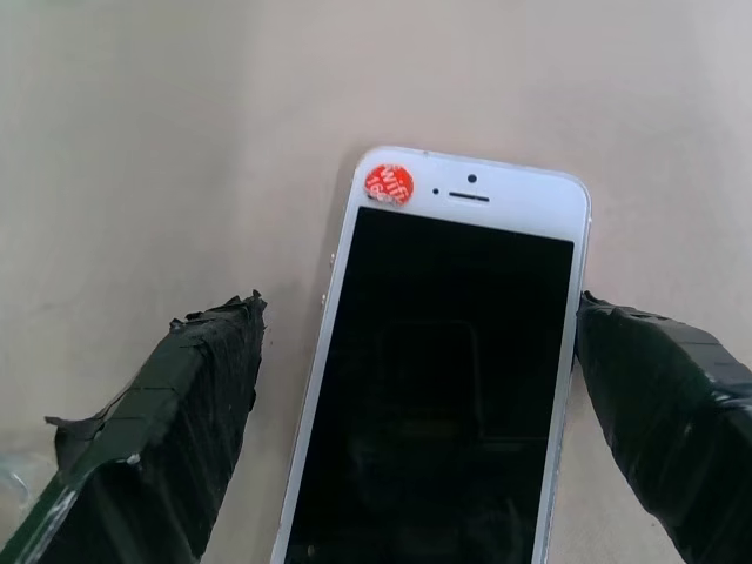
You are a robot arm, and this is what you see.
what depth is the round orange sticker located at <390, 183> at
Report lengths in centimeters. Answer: 11.0 centimeters
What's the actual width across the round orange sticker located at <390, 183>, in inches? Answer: 0.4 inches
